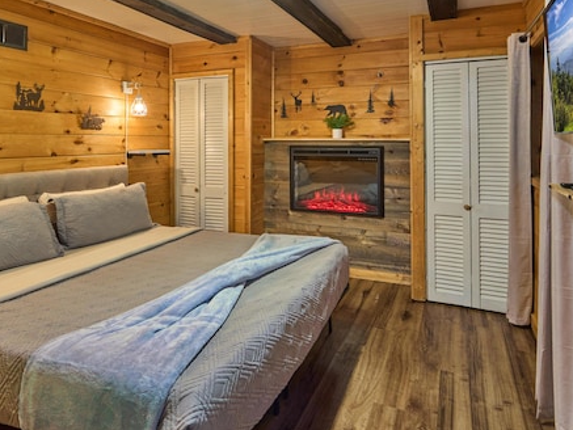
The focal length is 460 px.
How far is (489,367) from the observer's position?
287 cm

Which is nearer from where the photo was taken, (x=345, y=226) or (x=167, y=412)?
(x=167, y=412)

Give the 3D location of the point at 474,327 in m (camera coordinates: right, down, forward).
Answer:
(1.40, 0.84, 3.52)

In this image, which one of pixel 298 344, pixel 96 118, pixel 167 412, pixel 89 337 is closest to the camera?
pixel 167 412

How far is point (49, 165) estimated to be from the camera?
352 cm

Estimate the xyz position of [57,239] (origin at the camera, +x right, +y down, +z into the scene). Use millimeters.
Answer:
(-1560, 165, 3043)

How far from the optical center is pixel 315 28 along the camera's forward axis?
399 centimetres

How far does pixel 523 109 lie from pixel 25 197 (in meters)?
3.45

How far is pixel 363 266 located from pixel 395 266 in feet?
1.03

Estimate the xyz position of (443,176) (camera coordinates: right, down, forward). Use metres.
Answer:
(1.30, -0.32, 3.94)

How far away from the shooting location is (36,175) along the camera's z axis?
3.26 metres

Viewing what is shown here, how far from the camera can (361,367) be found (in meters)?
2.82

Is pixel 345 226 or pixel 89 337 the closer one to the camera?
pixel 89 337

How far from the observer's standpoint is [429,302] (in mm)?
4054

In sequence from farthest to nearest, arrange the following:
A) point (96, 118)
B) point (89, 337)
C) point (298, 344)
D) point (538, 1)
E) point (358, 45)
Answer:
1. point (358, 45)
2. point (96, 118)
3. point (538, 1)
4. point (298, 344)
5. point (89, 337)

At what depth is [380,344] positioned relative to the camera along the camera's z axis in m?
3.17

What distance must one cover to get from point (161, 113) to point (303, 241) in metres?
2.50

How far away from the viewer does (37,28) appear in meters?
3.41

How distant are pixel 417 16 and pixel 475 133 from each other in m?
1.08

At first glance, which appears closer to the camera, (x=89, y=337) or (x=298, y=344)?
(x=89, y=337)

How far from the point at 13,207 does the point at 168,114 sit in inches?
96.2

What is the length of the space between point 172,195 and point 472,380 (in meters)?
3.48

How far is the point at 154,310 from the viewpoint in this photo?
1.89 m
